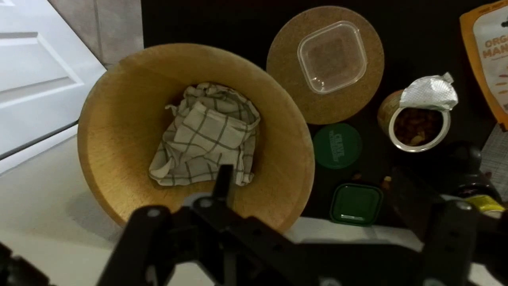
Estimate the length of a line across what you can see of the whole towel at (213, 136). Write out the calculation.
True span ≈ 15.6 cm
Edges: (164, 131), (255, 142)
Span in pixels = sqrt((255 - 164)^2 + (142 - 131)^2) = 92 px
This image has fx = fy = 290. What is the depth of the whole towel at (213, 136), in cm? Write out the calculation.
Depth = focal length * true span / span in pixels = 290 * 15.6 / 92 = 49.2 cm
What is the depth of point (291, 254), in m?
0.081
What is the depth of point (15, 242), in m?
0.462
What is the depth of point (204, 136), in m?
0.457
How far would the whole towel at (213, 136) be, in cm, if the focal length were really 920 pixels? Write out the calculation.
Depth = focal length * true span / span in pixels = 920 * 15.6 / 92 = 156.0 cm
